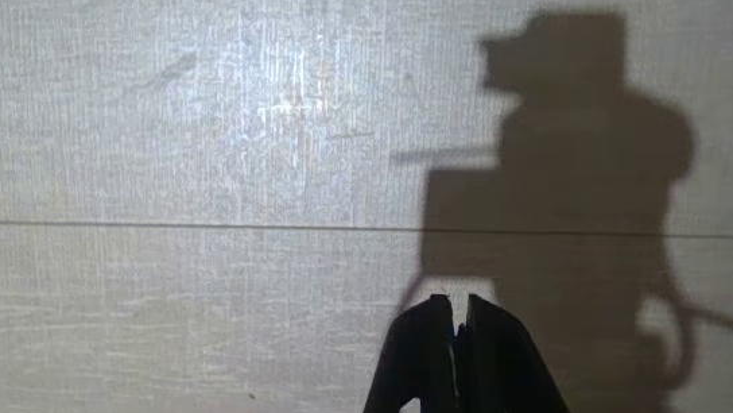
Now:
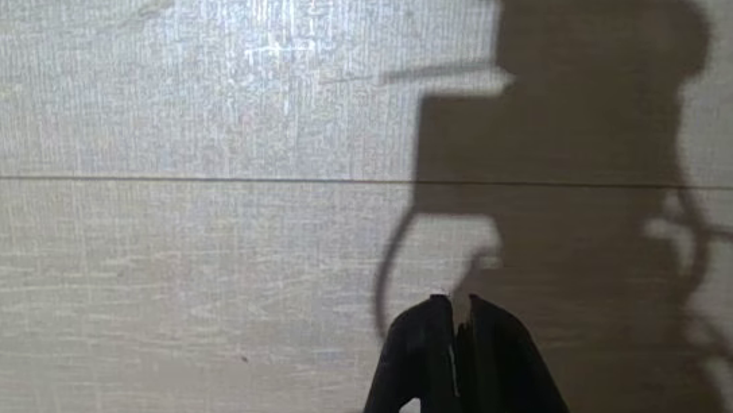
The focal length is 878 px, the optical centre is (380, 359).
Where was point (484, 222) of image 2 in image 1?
[482, 279]
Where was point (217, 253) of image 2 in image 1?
[228, 294]
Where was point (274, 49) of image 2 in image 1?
[285, 107]
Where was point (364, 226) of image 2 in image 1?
[366, 270]
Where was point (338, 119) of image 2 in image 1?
[343, 171]
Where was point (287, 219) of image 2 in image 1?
[294, 263]
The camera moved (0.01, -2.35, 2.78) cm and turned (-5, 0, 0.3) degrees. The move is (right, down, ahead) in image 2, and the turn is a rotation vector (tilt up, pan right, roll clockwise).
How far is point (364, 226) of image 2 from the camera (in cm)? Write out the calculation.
Same point in image 1: (366, 270)
Lens distortion: small
With the camera's turn undone = (366, 270) rotated by (5, 0, -0.3) degrees = (365, 192)
Parallax in y = 192 - 226 = -34 px
Pixels from centre = 192 - 359 = -167 px
Depth = (focal length × move down - pixels from centre × move ahead) / parallax = (878 × (-2.35) - (-167) × 2.78) / (-34) = (-2063.3 - (-464.26)) / (-34) = -1599.04 / (-34) = 47.0 cm
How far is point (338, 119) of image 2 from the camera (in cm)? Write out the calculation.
Same point in image 1: (343, 171)
Lens distortion: small
With the camera's turn undone = (343, 171) rotated by (5, 0, -0.3) degrees = (341, 89)
Parallax in y = 89 - 119 = -30 px
Pixels from centre = 89 - 359 = -270 px
Depth = (focal length × move down - pixels from centre × move ahead) / parallax = (878 × (-2.35) - (-270) × 2.78) / (-30) = (-2063.3 - (-750.6)) / (-30) = -1312.7 / (-30) = 43.8 cm
